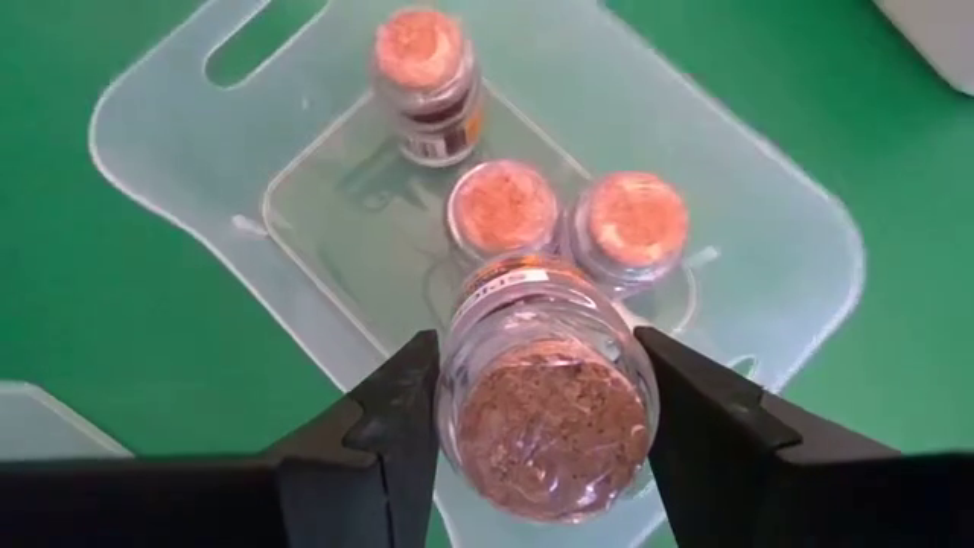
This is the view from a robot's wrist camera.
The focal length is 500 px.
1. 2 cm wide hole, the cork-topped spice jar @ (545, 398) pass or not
no
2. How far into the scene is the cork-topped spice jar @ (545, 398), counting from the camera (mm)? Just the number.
79
